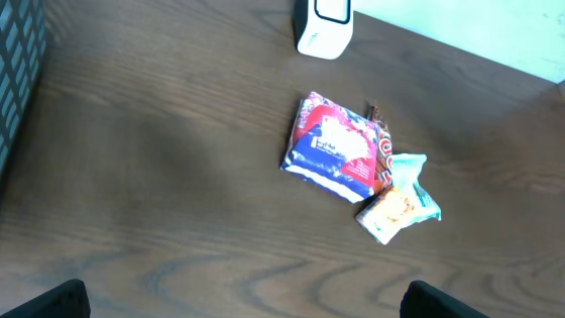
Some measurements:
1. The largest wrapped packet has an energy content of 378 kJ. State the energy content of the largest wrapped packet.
378 kJ
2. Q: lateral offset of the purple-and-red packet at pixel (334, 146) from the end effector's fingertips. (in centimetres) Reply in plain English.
Just about 12.4cm to the right.
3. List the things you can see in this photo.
A few small wrapped snacks, a white object with a dark-outlined panel, a dark patterned item at the left edge and a pale sheet-like surface, all around a dark wood-grain surface, plus two black gripper tips.
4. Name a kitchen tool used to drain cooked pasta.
A colander
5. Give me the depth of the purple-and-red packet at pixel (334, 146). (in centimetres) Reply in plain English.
I'd say 45.1cm.
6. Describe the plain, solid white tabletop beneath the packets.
The surface beneath the packets isn't white; it is dark greyish-brown with a wood grain.
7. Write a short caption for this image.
Colourful snack packets huddle together on a dark wood-grain surface.
